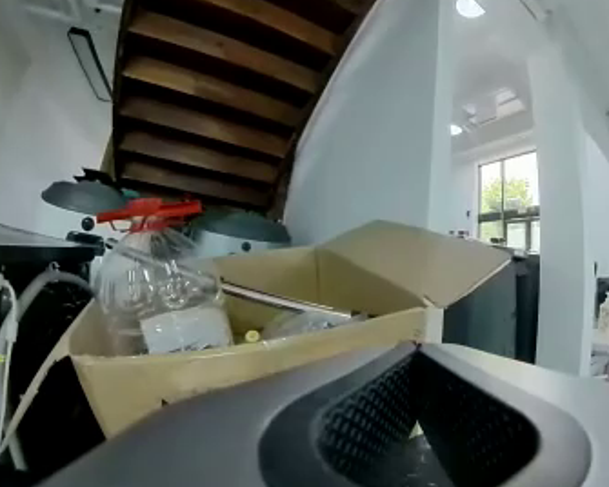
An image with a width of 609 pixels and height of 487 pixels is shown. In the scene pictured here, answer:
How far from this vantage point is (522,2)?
774mm

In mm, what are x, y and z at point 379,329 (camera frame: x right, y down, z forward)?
(107, 135, 405)

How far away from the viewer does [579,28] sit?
0.844 metres

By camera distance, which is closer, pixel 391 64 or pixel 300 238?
pixel 391 64

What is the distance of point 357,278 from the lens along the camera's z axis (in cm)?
69.4

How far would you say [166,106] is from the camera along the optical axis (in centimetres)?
171.0

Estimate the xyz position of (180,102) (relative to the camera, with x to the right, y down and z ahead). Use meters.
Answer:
(-0.843, -0.860, 1.703)

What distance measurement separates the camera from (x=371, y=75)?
4.137 ft

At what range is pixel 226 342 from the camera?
589mm

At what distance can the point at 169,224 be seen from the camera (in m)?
0.544

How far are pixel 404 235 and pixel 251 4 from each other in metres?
1.411

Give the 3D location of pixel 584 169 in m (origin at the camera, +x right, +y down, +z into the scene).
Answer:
(1.341, -0.355, 0.840)

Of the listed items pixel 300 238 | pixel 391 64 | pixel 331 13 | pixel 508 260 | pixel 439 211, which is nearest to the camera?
pixel 508 260

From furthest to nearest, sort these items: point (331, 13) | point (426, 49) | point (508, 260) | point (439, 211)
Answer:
point (331, 13) → point (426, 49) → point (439, 211) → point (508, 260)

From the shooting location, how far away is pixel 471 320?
862 millimetres

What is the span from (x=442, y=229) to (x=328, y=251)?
0.364m

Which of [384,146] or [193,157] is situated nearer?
[384,146]

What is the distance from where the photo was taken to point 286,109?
174.2 centimetres

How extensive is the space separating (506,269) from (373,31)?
1.565 meters

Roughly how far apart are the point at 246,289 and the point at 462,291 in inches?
18.80

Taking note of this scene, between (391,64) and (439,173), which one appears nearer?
(439,173)

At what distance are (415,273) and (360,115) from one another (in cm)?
104.3

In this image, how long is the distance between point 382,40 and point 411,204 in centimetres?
103.5
